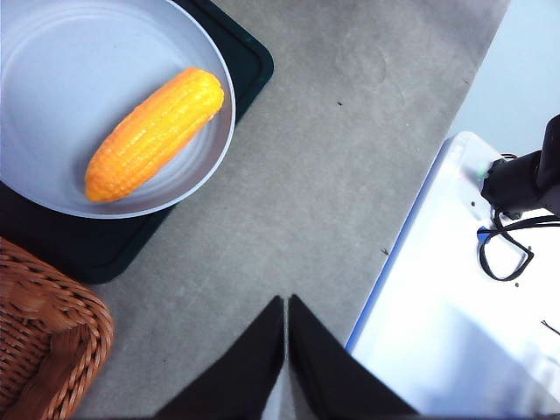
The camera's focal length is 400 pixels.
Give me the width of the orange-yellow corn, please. 4.7 centimetres
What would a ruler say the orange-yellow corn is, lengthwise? 13.9 centimetres
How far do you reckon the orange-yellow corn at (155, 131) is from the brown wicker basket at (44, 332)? 16.6 centimetres
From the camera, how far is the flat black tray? 31.9 centimetres
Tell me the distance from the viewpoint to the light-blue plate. 32.3 centimetres
